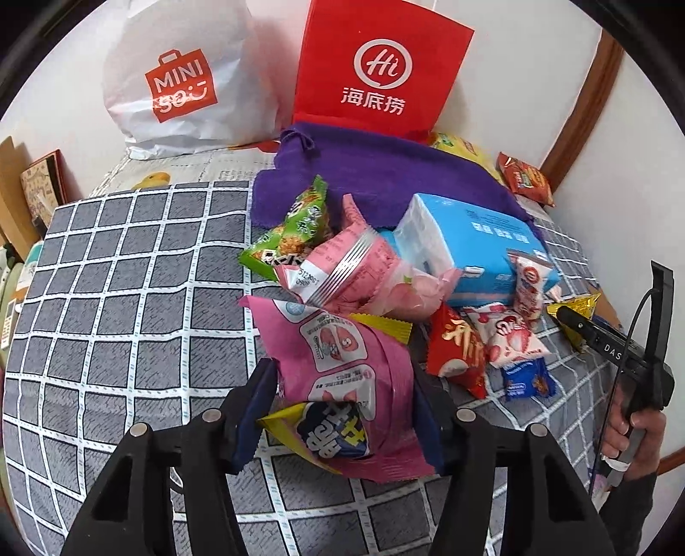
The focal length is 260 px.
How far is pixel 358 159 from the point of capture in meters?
0.337

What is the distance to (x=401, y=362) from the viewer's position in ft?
0.330

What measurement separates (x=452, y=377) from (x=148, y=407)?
7.74 inches

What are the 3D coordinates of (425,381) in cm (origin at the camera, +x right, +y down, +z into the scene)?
(3.4, 3.3, 9.5)

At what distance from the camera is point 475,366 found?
0.154 metres

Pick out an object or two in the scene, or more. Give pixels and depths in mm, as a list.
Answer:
- pink snack packet (343,364): 101 mm

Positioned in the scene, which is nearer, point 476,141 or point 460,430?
point 460,430

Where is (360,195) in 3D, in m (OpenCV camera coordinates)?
(0.019, -0.087, 0.213)

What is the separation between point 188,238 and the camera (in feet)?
0.641

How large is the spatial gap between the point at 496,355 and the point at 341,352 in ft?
0.453

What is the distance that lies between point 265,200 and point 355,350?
0.544 ft

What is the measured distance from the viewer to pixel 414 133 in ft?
1.155

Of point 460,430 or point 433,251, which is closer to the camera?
point 460,430

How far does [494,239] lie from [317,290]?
15.2 centimetres

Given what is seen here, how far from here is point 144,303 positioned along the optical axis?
0.506 feet

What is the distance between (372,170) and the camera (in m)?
0.325

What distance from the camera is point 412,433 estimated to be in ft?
0.316

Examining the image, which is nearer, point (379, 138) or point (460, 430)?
point (460, 430)
